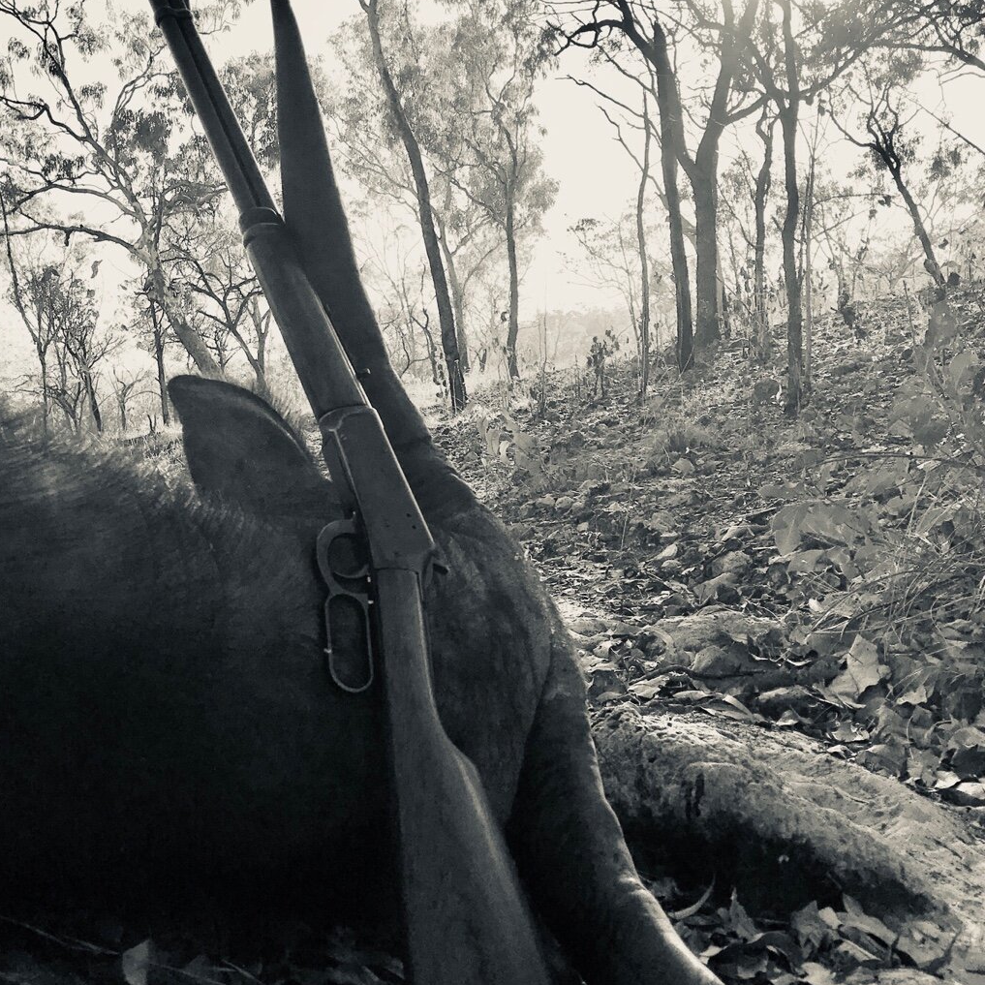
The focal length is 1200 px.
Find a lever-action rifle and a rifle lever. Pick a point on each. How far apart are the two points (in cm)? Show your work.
Lever-action rifle: at (430, 780), depth ≈ 92.5 cm
Rifle lever: at (346, 609), depth ≈ 97.3 cm
Gap across the image ≈ 14.4 cm
Depth gap = 97.3 - 92.5 = 4.8 cm
Total distance = √(gap across the image² + depth gap²) = √(14.4² + 4.8²) = 15.2 cm
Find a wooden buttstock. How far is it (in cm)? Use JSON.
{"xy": [459, 885], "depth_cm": 90.9}
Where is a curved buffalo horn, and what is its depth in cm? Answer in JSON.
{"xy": [330, 230], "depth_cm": 123.1}
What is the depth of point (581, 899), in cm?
96.3
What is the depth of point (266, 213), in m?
1.237
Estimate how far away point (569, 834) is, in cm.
100.5
